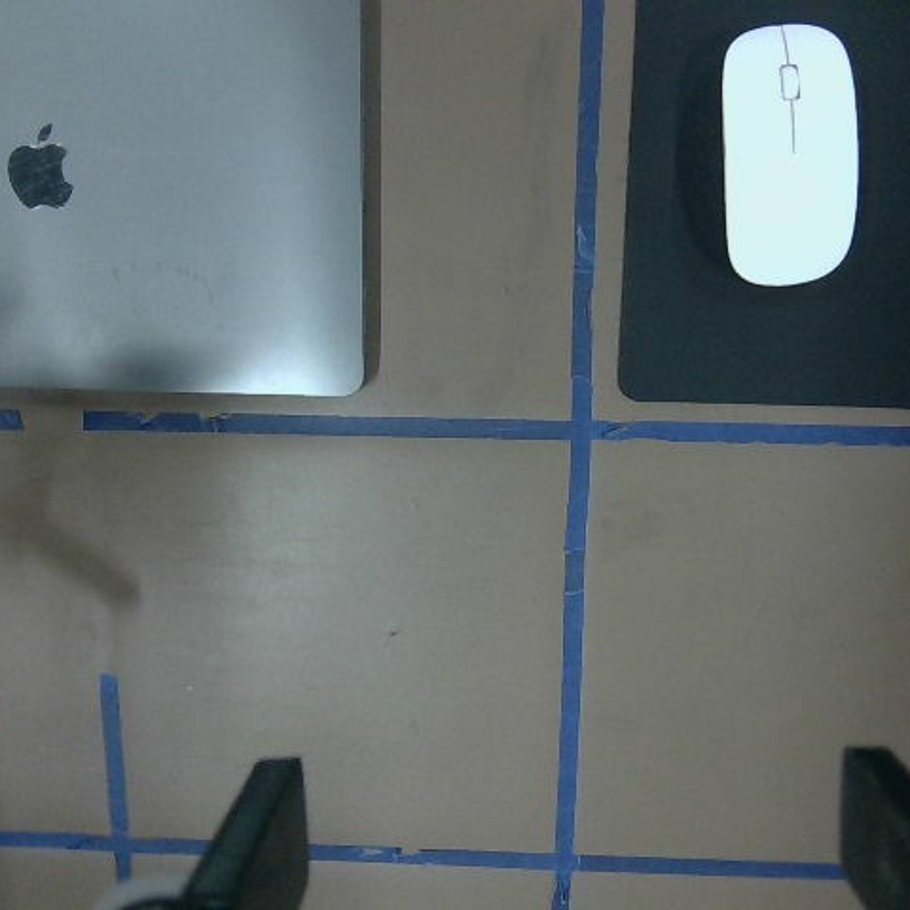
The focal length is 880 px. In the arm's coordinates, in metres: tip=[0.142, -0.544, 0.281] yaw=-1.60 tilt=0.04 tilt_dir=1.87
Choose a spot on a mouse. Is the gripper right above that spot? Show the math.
Mouse: pixel (791, 175)
Where the gripper would land: (550, 498)
Gap right in the image ≈ 0.108 m
Gap up in the image ≈ 0.148 m
Image right, in the arm's axes = (cos(yaw), sin(yaw)) = (cos(-1.60), sin(-1.60)) = (-0.029, -1.000)
Image up, in the arm's axes = (-sin(yaw), cos(yaw)) = (1.000, -0.029)
Move = gap right · image right + gap up · image up = 0.108 · (-0.029, -1.000) + 0.148 · (1.000, -0.029) = (0.145, -0.112) m
New position = tip + move = (0.142, -0.544) + (0.145, -0.112) = (0.287, -0.656) m
Distance to move = √(0.145² + (-0.112)²) = 0.183 m
Lined up (within 0.02 m)? 0.183 ≥ 0.02, so no
